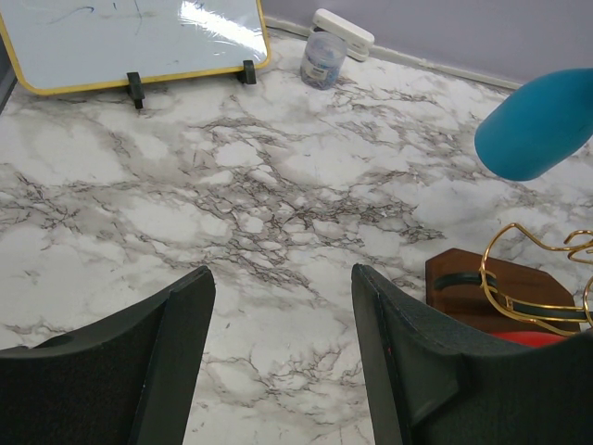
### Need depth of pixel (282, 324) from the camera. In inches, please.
I'd say 14.9 inches.

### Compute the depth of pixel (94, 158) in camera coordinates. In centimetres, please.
I'd estimate 40.6 centimetres.

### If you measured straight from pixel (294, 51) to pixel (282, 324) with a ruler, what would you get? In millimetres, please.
Around 423 millimetres.

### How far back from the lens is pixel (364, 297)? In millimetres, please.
Estimated at 123 millimetres.

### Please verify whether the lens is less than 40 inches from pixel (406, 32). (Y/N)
Y.

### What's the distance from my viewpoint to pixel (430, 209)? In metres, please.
0.497 metres or so.

